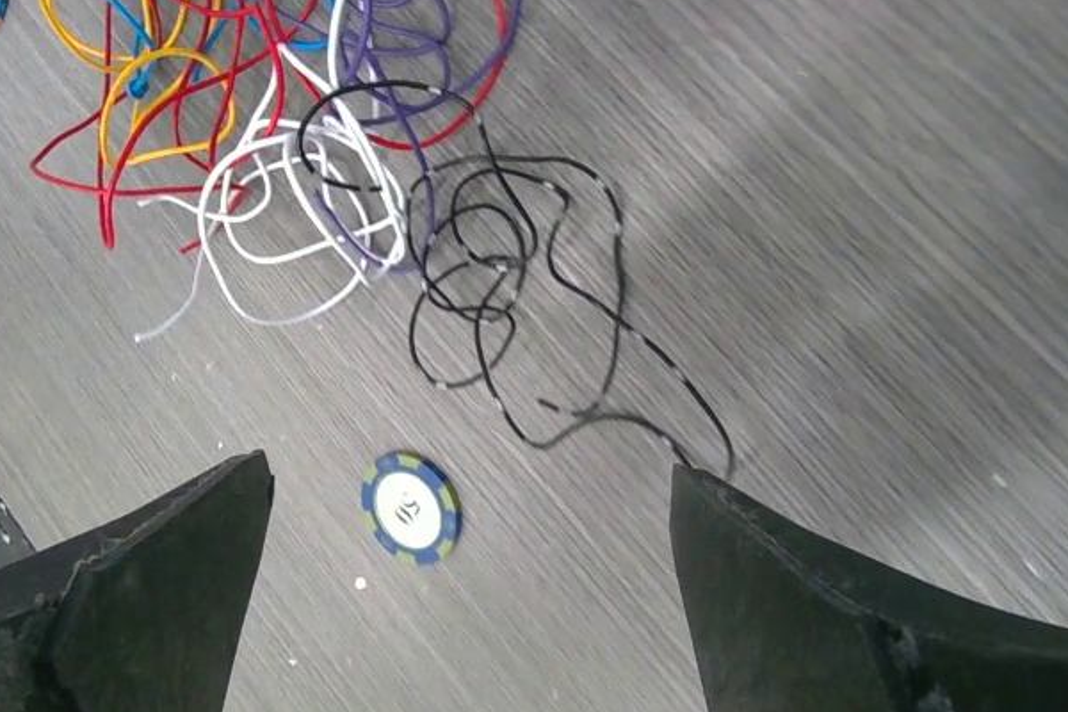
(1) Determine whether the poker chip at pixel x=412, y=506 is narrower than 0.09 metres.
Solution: Yes.
